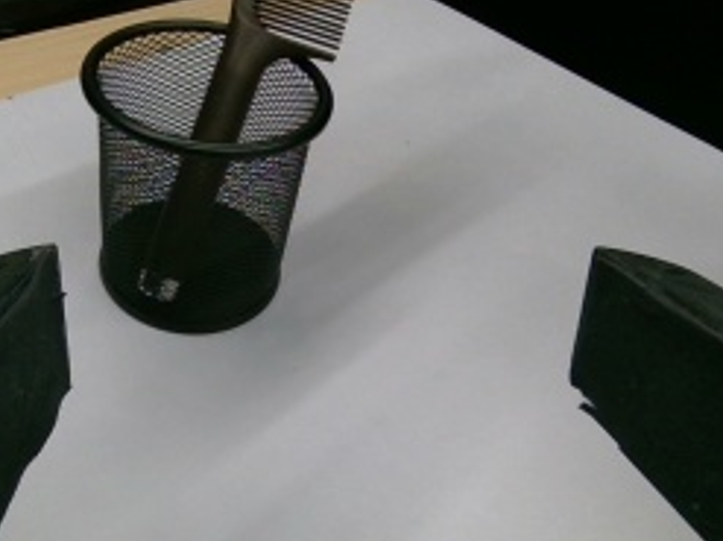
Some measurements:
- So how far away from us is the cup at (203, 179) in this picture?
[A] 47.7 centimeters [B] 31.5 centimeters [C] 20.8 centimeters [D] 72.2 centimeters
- C
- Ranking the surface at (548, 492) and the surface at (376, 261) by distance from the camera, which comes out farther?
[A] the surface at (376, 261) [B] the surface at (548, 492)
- A
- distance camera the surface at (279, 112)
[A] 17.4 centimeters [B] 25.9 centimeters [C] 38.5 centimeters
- B
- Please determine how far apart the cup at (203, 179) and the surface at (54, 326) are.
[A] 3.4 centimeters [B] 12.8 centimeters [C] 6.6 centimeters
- B
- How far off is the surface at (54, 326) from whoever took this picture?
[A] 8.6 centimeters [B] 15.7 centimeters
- A
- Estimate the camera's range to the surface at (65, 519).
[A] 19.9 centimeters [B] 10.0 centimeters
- A
